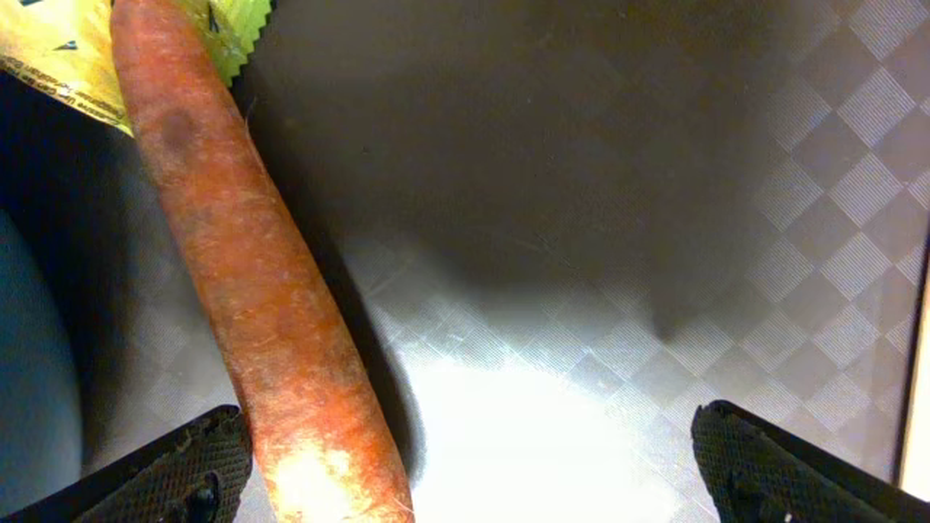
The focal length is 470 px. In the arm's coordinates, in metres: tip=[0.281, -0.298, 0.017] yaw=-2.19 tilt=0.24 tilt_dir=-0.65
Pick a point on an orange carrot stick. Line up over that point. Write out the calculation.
Orange carrot stick: pixel (327, 456)
Where the gripper would land: (464, 377)
Gap right in the image ≈ -0.027 m
Gap up in the image ≈ -0.005 m
Image right, in the arm's axes = (cos(yaw), sin(yaw)) = (cos(-2.19), sin(-2.19)) = (-0.580, -0.814)
Image up, in the arm's axes = (-sin(yaw), cos(yaw)) = (0.814, -0.580)
Move = gap right × image right + gap up × image up = -0.027 × (-0.580, -0.814) + (-0.005) × (0.814, -0.580) = (0.012, 0.025) m
Goal = tip + move = (0.281, -0.298) + (0.012, 0.025) = (0.293, -0.273) m
Length of the move = √(0.012² + 0.025²) = 0.028 m
Already lined up (within 0.02 m)? 0.028 ≥ 0.02, so no
